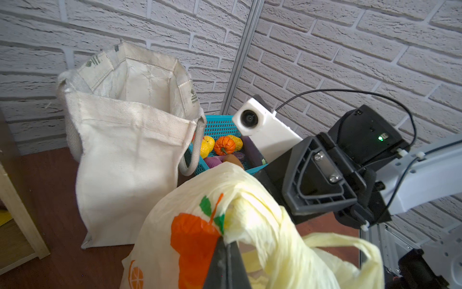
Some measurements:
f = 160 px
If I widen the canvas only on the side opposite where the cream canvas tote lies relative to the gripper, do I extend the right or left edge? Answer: right
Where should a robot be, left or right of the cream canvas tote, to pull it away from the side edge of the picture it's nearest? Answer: right
